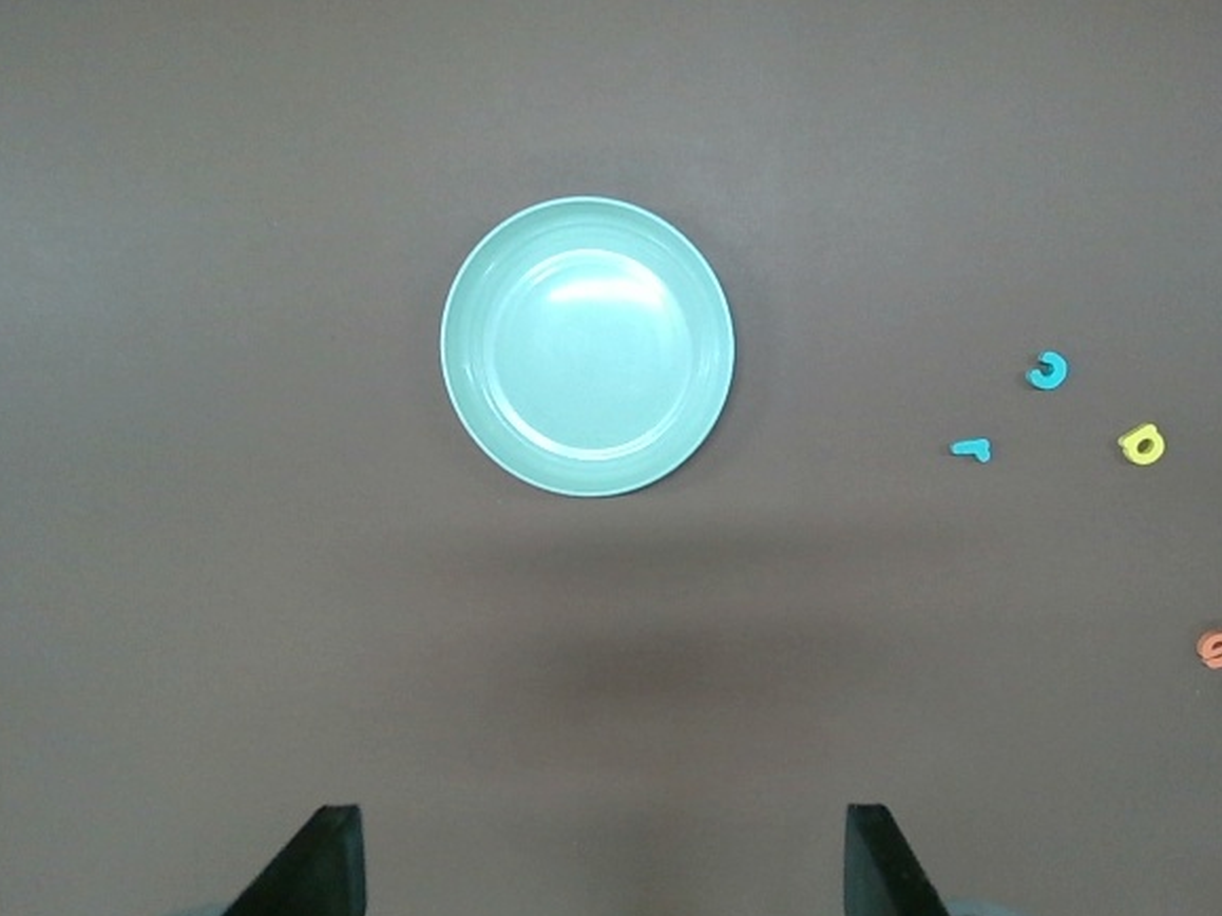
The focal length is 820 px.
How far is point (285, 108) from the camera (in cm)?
55.1
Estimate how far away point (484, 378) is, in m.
0.56
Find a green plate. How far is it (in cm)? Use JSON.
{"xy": [589, 351], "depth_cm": 56.4}
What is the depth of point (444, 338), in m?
0.55
